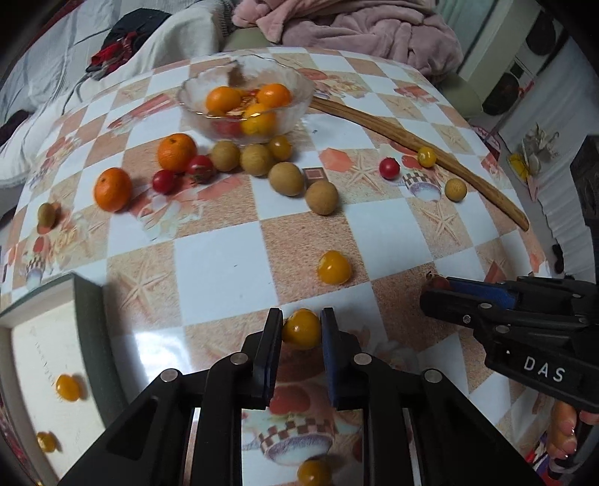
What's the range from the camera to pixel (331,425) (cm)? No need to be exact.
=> Somewhere near 12 centimeters.
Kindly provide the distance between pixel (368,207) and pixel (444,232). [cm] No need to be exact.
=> About 8 centimeters.
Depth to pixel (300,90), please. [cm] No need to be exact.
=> That's 19 centimeters.
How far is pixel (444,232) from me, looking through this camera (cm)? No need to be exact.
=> It's roughly 19 centimeters from the lens.
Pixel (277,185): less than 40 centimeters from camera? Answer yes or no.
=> Yes
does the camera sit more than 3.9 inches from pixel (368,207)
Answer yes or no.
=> Yes
